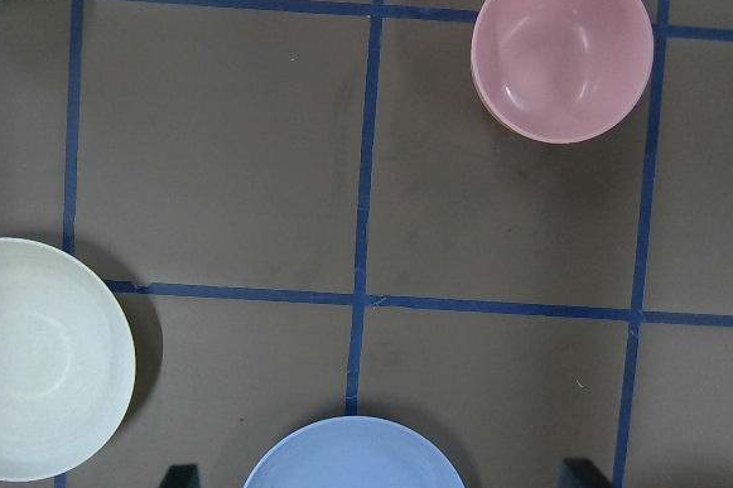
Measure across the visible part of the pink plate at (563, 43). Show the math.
Actual span ≈ 13.5 cm
Edge pixels: (472, 52), (652, 52)
Apparent span = 652 - 472 = 180 px
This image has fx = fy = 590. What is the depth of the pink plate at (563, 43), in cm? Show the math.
Depth = focal length * actual span / apparent span = 590 * 13.5 / 180 = 44.2 cm
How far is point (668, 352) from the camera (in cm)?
50.7
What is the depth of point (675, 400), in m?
0.51
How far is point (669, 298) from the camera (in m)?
0.50
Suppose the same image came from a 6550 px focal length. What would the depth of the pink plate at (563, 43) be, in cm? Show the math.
Depth = focal length * actual span / apparent span = 6550 * 13.5 / 180 = 491.2 cm
